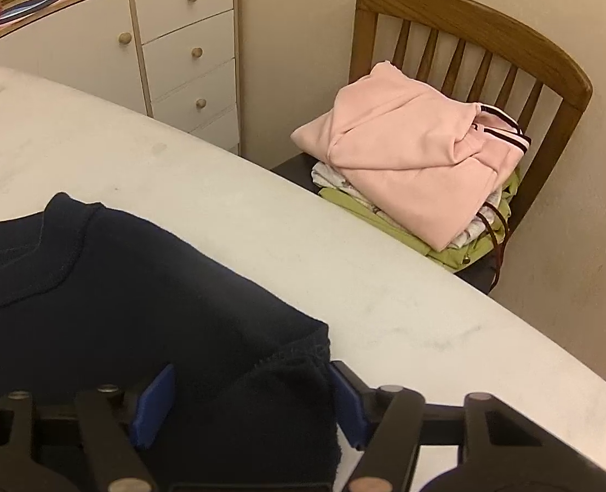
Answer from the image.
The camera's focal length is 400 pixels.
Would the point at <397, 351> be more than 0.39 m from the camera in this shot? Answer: No.
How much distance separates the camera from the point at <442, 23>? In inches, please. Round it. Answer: Looks like 26 in.
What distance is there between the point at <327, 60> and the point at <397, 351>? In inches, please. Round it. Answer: Around 34 in, point to point.
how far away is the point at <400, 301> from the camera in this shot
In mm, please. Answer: Close to 196 mm.
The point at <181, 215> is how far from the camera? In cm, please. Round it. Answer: It's 22 cm away.
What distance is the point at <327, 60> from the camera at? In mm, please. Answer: 895 mm or so.
